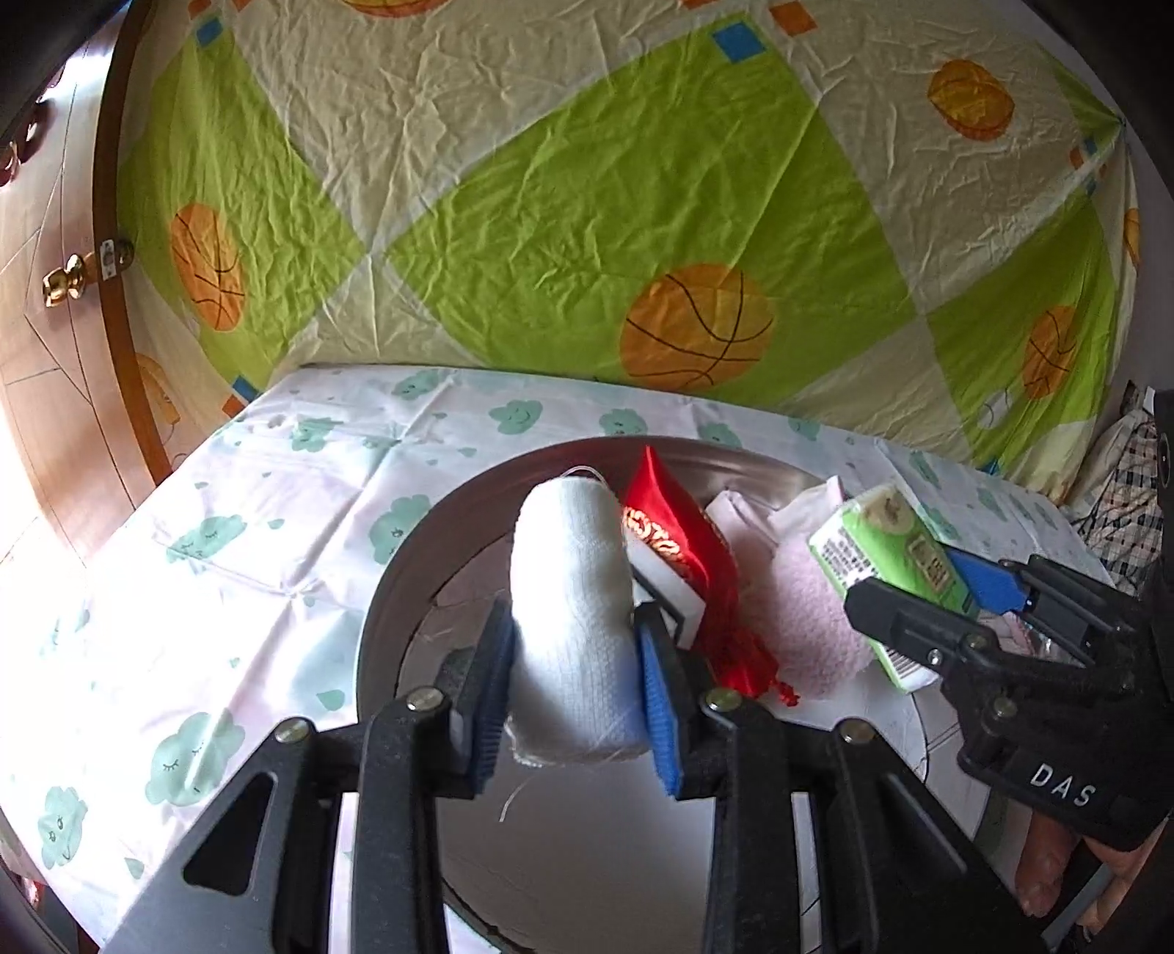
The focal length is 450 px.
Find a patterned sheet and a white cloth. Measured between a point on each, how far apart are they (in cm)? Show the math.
Patterned sheet: pixel (870, 216), depth ≈ 28.8 cm
White cloth: pixel (577, 707), depth ≈ 9.4 cm
Offset in the image plane ≈ 41.9 cm
Depth offset = 28.8 − 9.4 = 19.4 cm
Total distance = √(offset in the image plane² + depth offset²) = √(41.9² + 19.4²) = 46.2 cm
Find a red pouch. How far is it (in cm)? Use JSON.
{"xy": [662, 514], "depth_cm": 19.1}
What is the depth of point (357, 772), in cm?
6.6
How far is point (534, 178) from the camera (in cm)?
30.7
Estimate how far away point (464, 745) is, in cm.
7.0
